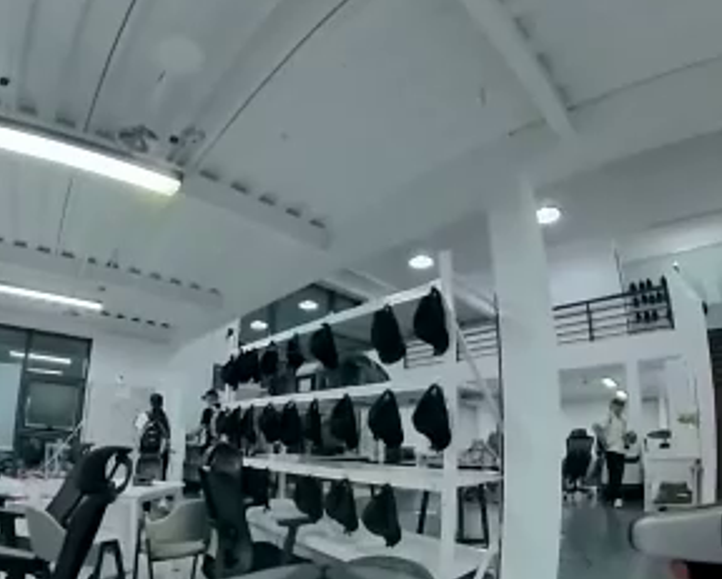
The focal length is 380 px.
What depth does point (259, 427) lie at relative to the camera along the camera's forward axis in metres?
2.225

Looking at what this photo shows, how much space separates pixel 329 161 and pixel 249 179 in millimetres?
570

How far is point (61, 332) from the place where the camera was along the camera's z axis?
3680 millimetres

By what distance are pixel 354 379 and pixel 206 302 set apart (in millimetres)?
2850

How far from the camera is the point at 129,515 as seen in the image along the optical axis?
1951 mm

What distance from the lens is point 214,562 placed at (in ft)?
5.194

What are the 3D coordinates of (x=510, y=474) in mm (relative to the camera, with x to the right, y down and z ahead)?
(743, 856, 1626)

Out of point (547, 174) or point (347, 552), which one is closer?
point (347, 552)

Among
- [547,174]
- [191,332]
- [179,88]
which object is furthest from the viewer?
[191,332]

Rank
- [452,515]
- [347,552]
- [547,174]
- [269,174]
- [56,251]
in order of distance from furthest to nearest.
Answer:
[56,251]
[269,174]
[547,174]
[347,552]
[452,515]

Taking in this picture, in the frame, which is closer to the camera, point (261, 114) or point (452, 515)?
point (452, 515)

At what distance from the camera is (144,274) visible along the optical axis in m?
3.785

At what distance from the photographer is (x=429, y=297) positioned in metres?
1.644

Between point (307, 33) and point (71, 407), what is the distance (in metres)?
4.482

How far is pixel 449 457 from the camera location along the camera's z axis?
4.499 feet

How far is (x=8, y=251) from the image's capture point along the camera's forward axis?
284.9cm

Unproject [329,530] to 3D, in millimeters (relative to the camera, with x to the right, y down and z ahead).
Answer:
(-154, 1345, 1833)

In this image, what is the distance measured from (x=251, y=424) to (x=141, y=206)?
1915 mm

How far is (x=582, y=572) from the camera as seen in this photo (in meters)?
1.893

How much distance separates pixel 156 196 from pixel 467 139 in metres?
2.174

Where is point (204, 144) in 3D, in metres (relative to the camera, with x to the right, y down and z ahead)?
(-0.933, -0.932, 2.236)

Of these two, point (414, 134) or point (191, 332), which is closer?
point (414, 134)

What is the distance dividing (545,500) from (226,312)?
3.856m
